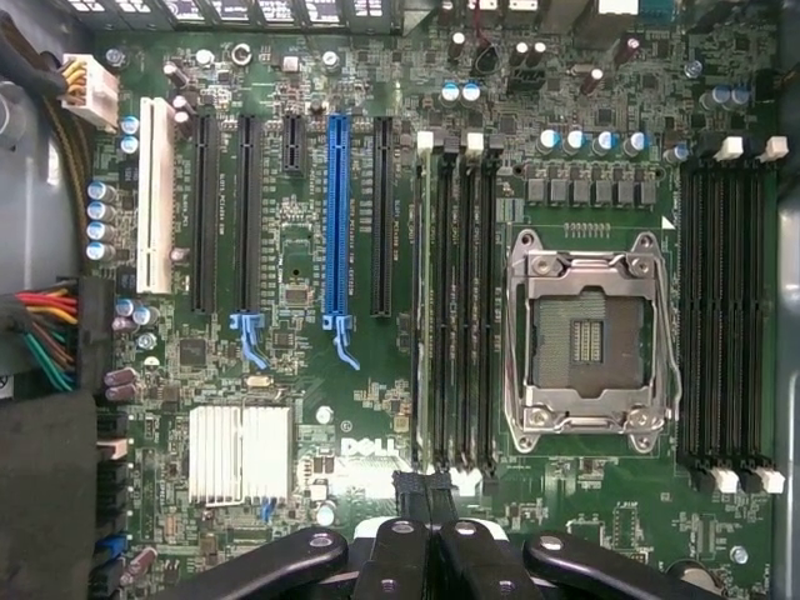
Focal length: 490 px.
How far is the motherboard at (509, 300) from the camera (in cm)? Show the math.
Real span ~ 30.4 cm
Endpoints: (118, 300), (773, 300)
Span in the image = 773 - 118 = 655 px
Depth = focal length * real span / span in the image = 490 * 30.4 / 655 = 22.7 cm
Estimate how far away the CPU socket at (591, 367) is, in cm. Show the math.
Real span ~ 8.2 cm
Endpoints: (591, 253), (591, 433)
Span in the image = 433 - 253 = 180 px
Depth = focal length * real span / span in the image = 490 * 8.2 / 180 = 22.3 cm
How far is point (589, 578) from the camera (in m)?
0.086
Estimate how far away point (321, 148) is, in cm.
22.9
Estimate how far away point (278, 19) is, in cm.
22.1
